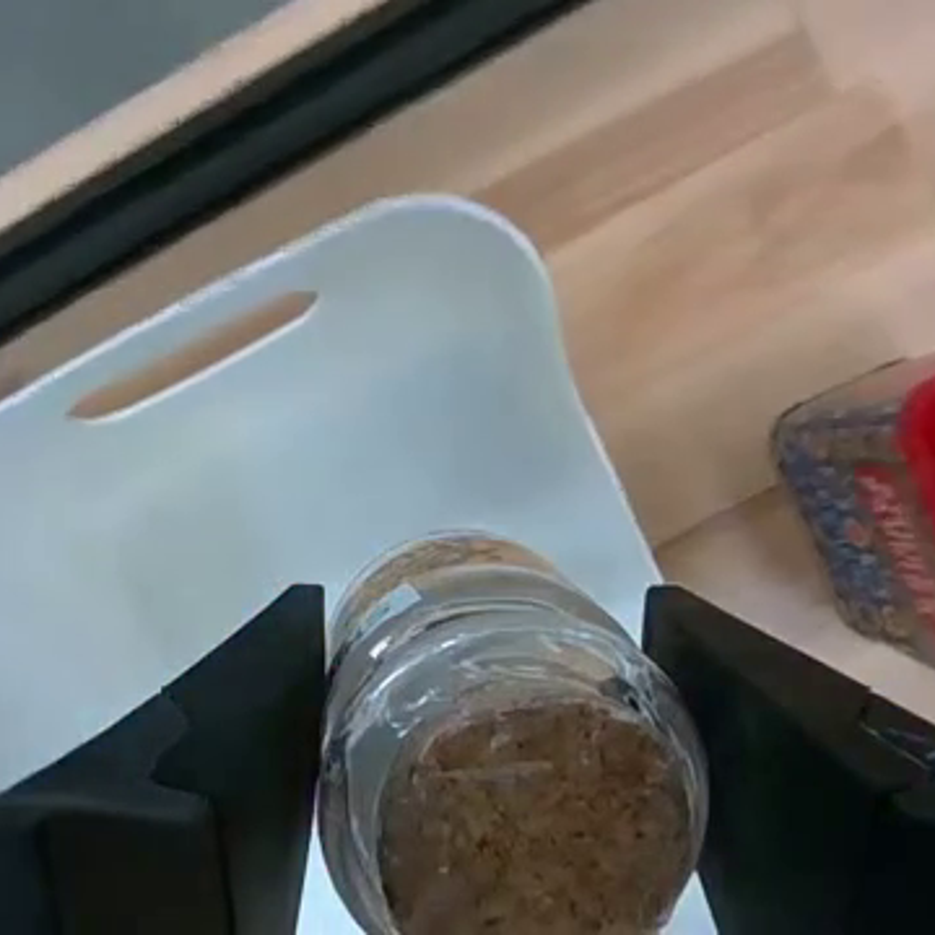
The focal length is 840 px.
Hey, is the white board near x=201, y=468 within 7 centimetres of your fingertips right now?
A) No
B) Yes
A
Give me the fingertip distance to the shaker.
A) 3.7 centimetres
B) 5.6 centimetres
A
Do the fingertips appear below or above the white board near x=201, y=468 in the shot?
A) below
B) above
A
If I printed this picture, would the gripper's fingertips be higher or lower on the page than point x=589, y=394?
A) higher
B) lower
B
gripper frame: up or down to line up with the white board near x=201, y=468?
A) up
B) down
B
